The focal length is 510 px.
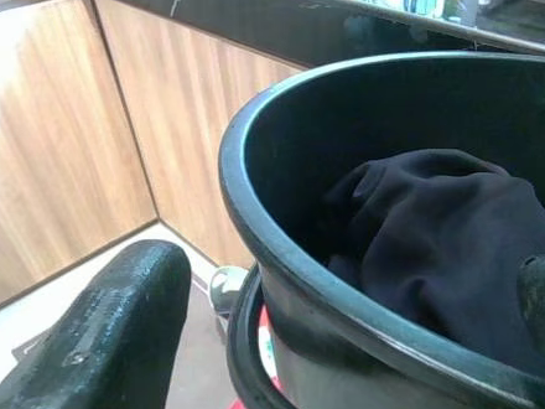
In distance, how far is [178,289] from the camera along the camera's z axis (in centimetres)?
9.6

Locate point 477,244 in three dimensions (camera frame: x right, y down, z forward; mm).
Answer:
(101, 20, 236)

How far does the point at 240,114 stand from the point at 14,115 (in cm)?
107.1

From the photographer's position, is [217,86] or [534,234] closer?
[534,234]

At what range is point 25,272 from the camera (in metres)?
1.302

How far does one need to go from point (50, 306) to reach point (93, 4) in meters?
0.727

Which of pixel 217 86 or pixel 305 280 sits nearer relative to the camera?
pixel 305 280

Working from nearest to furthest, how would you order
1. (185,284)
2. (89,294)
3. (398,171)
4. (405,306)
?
(89,294), (185,284), (405,306), (398,171)

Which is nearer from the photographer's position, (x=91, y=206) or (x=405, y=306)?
(x=405, y=306)

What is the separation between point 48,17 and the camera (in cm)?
110.6

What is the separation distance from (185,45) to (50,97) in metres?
0.418

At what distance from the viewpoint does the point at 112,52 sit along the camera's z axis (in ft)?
3.904

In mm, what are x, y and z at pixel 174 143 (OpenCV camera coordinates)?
(-222, -140, 1175)

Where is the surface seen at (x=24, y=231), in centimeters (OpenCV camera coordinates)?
(-59.8, 6.6, 125.7)

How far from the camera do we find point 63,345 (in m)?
0.066

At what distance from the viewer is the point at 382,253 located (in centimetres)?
25.3

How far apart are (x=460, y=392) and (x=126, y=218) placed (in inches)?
54.49

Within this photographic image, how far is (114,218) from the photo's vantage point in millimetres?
1389

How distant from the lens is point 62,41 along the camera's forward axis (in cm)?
113.8

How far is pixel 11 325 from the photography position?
4.087 ft

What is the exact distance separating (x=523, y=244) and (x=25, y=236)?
1262 mm

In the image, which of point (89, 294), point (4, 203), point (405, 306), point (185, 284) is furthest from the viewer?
point (4, 203)

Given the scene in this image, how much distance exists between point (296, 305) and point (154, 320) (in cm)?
6.7
